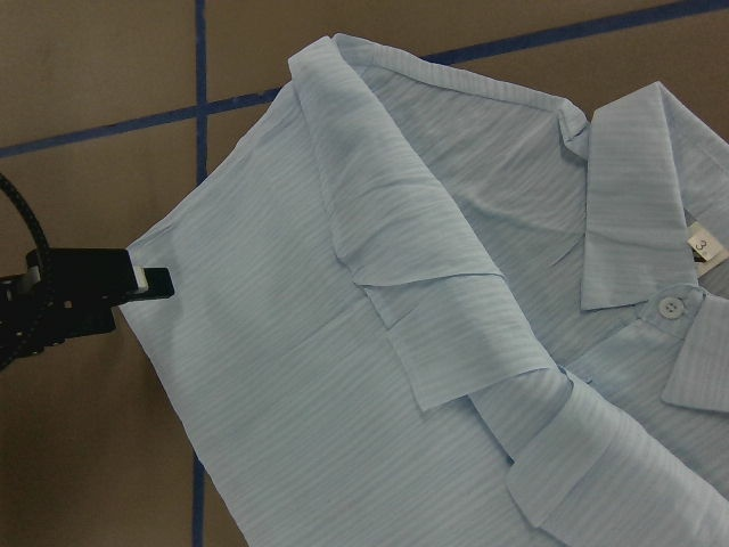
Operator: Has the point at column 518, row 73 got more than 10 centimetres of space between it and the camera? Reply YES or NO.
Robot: YES.
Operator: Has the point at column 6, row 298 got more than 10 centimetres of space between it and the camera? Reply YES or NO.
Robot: YES.
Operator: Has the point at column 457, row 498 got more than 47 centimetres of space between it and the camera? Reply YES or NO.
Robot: NO.
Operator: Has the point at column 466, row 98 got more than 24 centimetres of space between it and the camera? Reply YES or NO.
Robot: YES.
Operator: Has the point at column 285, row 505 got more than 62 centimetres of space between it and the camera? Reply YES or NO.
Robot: NO.
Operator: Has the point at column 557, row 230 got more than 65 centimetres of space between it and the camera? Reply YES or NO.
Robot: NO.
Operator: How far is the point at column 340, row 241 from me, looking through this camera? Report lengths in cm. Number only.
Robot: 36.8
